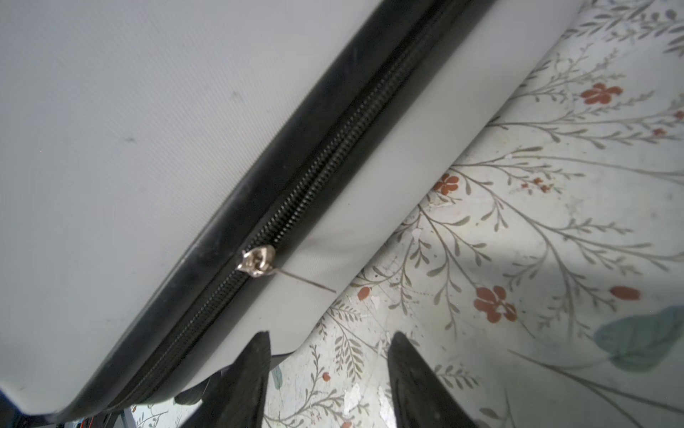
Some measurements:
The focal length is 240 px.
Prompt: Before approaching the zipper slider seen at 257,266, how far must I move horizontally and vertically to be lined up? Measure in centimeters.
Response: Go 2.7 cm left and 2.5 cm up.

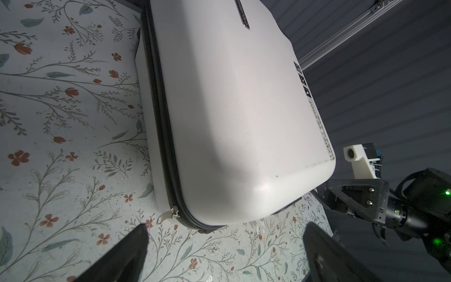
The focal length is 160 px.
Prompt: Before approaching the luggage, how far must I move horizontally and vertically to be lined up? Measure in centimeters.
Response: Go 2.1 cm right and 2.1 cm up.

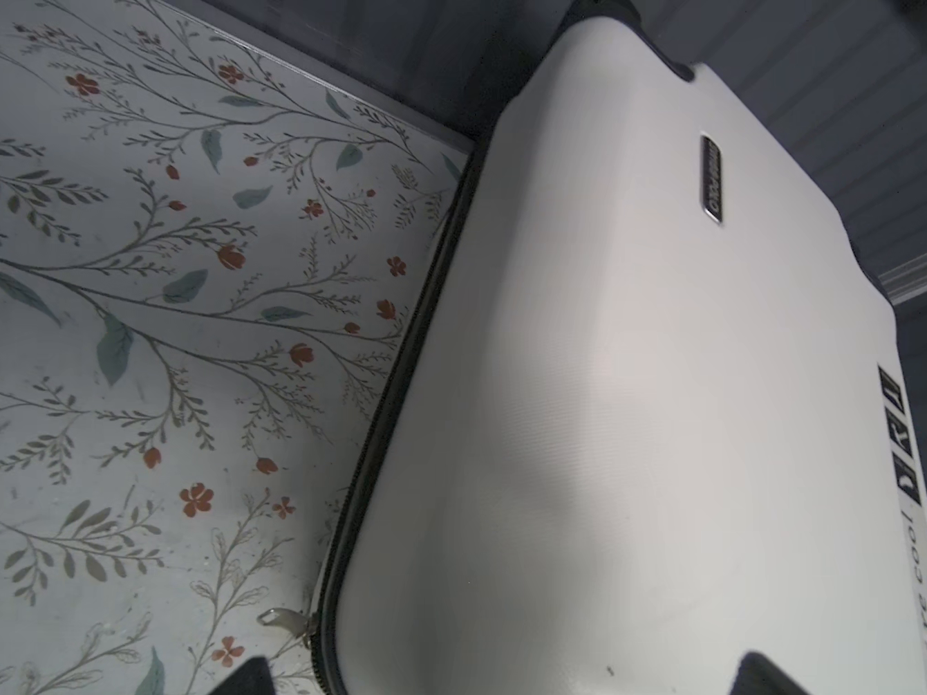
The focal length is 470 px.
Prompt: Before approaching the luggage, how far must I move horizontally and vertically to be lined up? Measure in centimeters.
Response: Go 4.3 cm right and 0.1 cm up.

